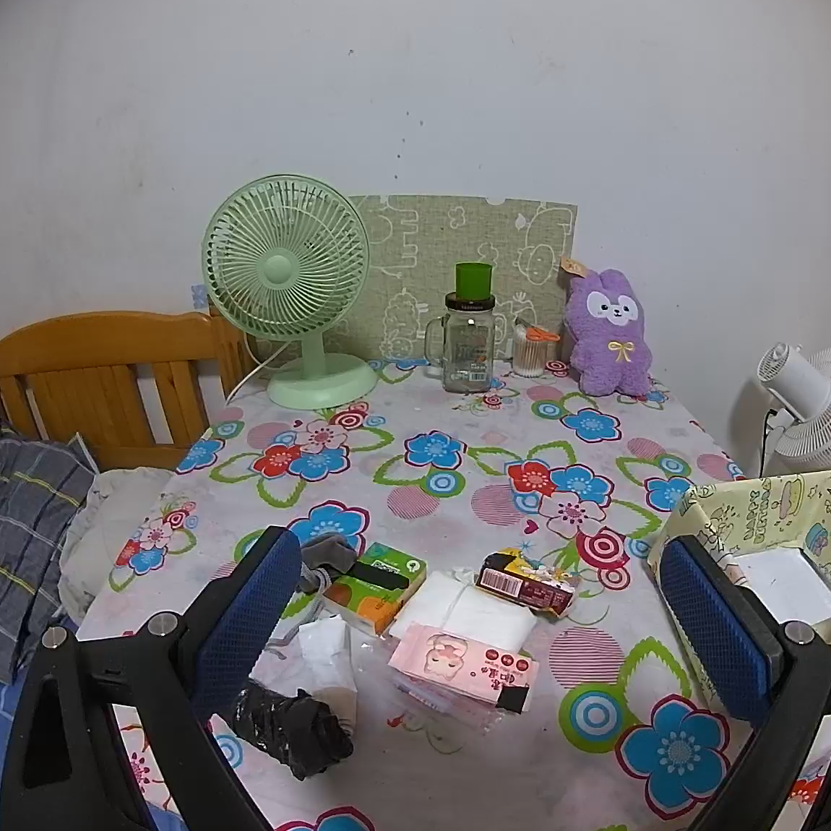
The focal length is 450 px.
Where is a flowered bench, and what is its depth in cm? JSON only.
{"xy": [475, 479], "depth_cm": 47.9}
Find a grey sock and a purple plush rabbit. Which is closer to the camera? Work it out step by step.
Grey sock: at (330, 555), depth: about 31.8 cm
Purple plush rabbit: at (608, 334), depth: about 66.5 cm
Compare the depths: 31.8 < 66.5
Closer to the camera: grey sock
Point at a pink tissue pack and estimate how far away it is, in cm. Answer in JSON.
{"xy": [464, 670], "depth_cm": 24.8}
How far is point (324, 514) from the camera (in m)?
0.41
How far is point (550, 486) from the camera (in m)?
0.47
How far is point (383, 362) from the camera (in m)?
0.76
